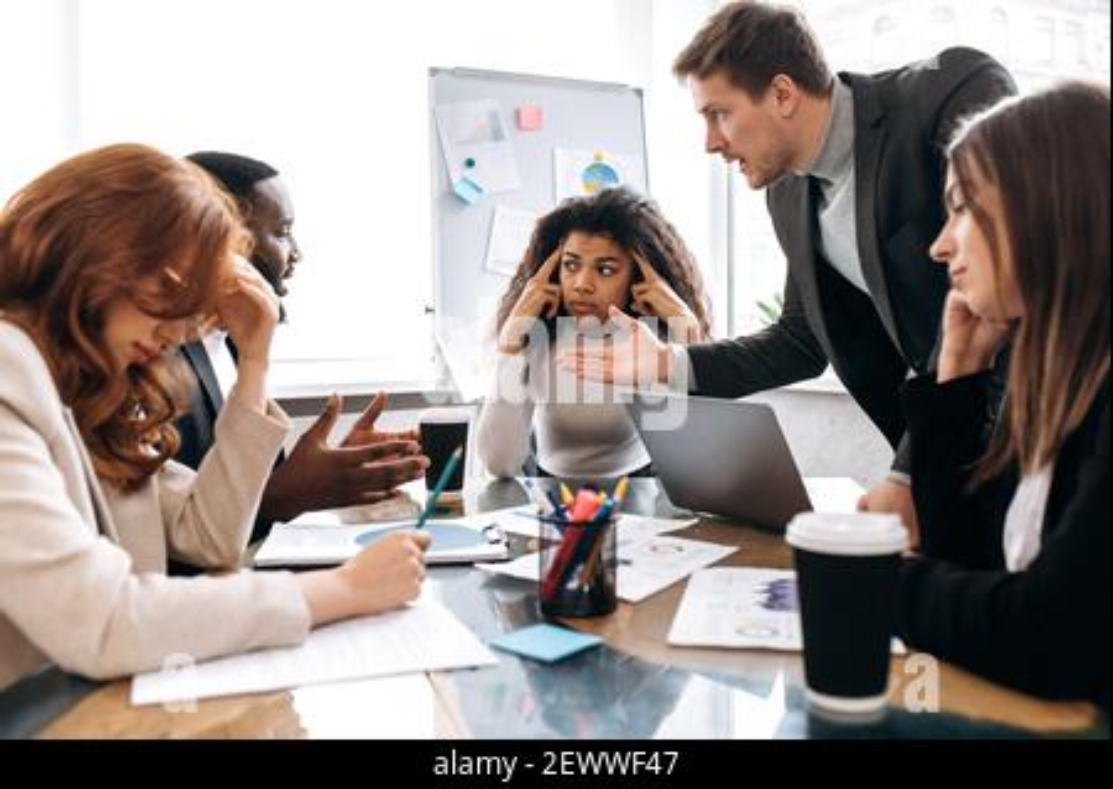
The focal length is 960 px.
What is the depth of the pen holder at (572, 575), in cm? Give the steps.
Edges: (577, 522), (577, 618)
Physical size ~ 9.3 cm
Size in the image = 618 - 522 = 96 px
Distance from the camera = focal length * physical size / size in the image = 960 * 9.3 / 96 = 93.0 cm
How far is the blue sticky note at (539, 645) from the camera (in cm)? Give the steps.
Edges: (490, 645), (602, 640)
Physical size ~ 9.8 cm
Size in the image = sqrt((602 - 490)**2 + (645 - 640)**2) = 112 px
Distance from the camera = focal length * physical size / size in the image = 960 * 9.8 / 112 = 84.0 cm
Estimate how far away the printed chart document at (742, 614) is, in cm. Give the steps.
Edges: (667, 635), (802, 641)
Physical size ~ 13.0 cm
Size in the image = sqrt((802 - 667)**2 + (641 - 635)**2) = 135 px
Distance from the camera = focal length * physical size / size in the image = 960 * 13.0 / 135 = 92.4 cm
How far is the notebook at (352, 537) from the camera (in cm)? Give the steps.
Edges: (257, 548), (505, 542)
Physical size ~ 31.5 cm
Size in the image = sqrt((505 - 257)**2 + (548 - 542)**2) = 248 px
Distance from the camera = focal length * physical size / size in the image = 960 * 31.5 / 248 = 121.9 cm
